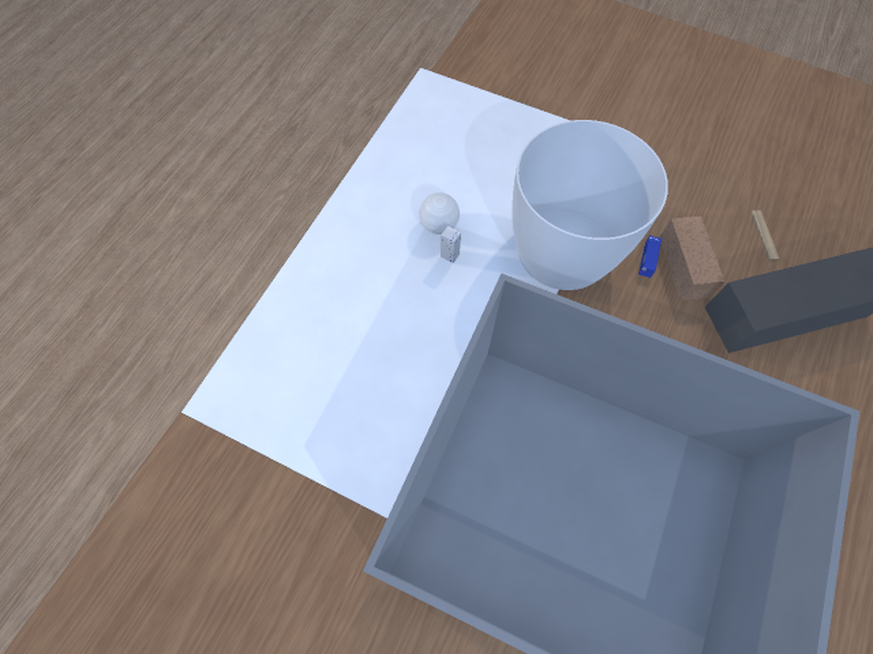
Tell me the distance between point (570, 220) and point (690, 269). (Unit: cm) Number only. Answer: 18
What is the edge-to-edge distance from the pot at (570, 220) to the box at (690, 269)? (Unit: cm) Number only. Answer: 6
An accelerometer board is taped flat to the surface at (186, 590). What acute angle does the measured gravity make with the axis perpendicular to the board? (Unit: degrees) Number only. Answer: 0
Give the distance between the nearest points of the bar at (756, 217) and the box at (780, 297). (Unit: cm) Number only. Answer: 4
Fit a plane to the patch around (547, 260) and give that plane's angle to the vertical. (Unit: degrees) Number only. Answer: 7
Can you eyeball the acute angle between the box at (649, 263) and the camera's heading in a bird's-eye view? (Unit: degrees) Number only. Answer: 18
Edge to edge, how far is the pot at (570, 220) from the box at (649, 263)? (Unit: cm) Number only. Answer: 4
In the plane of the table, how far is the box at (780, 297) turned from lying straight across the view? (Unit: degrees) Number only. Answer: 15
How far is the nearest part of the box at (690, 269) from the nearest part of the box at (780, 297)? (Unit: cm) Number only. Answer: 1
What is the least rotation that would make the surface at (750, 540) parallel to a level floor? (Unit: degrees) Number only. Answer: 90
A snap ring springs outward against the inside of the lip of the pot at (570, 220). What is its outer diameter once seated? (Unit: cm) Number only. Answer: 17
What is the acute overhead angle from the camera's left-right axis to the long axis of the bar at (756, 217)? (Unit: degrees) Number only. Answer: 86
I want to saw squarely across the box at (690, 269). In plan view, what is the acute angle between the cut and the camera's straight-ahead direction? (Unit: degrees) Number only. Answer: 84
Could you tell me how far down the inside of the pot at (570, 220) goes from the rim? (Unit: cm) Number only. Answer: 15
